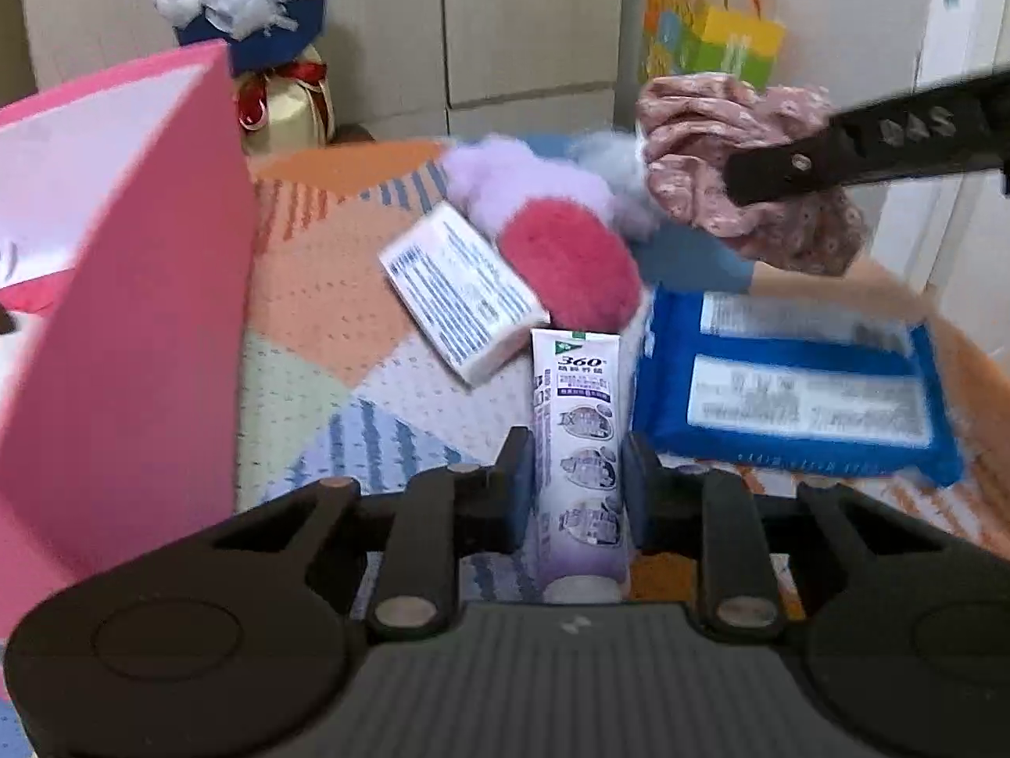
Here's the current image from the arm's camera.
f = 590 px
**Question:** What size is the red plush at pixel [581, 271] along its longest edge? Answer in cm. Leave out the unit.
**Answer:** 6.3

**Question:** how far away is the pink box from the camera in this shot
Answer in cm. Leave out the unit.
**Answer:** 11.3

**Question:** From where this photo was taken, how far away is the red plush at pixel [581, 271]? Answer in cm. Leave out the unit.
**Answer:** 21.9

